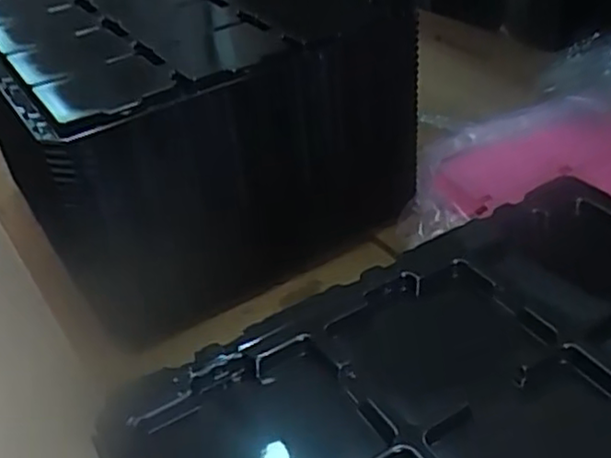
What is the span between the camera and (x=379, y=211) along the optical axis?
2.197 feet

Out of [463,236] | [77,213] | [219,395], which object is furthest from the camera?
[77,213]

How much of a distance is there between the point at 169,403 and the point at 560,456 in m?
0.183

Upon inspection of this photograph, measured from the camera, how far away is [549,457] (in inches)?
12.07

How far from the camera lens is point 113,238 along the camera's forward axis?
585 mm

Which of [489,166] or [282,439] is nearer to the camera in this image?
[282,439]

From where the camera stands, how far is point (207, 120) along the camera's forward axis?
0.517 m

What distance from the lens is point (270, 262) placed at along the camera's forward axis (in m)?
0.666

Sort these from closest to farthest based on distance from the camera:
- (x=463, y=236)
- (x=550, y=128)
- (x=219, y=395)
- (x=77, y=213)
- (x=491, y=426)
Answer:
(x=491, y=426) → (x=219, y=395) → (x=463, y=236) → (x=77, y=213) → (x=550, y=128)

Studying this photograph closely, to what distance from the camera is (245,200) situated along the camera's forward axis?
0.598 metres

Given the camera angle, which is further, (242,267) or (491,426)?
(242,267)

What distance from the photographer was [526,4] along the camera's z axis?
981 mm

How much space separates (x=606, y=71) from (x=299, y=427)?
1.944 ft

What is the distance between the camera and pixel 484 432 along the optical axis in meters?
0.312

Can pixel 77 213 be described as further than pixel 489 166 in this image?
No

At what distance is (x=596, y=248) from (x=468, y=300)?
8.8 centimetres

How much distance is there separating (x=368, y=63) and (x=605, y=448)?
0.362m

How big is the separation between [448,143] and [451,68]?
0.447 meters

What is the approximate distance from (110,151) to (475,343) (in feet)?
0.932

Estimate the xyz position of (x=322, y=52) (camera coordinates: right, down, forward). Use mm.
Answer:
(14, -143, 549)

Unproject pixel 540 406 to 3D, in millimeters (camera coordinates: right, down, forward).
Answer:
(112, 85, 320)

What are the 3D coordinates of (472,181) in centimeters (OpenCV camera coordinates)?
(17.5, -5.0, 70.5)

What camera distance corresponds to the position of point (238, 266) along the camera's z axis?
66.3 centimetres
